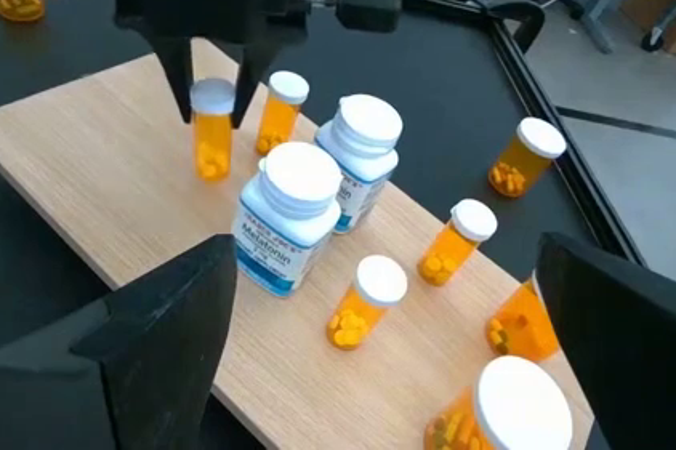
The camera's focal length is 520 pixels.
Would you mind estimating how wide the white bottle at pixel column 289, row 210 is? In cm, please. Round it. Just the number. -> 5
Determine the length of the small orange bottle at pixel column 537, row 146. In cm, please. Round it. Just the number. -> 8
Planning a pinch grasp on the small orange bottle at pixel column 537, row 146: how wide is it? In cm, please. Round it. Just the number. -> 4
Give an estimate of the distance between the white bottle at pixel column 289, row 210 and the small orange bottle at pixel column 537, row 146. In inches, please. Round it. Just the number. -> 11
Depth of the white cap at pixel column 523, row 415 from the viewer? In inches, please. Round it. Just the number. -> 9
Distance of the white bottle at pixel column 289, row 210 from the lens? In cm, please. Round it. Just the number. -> 26
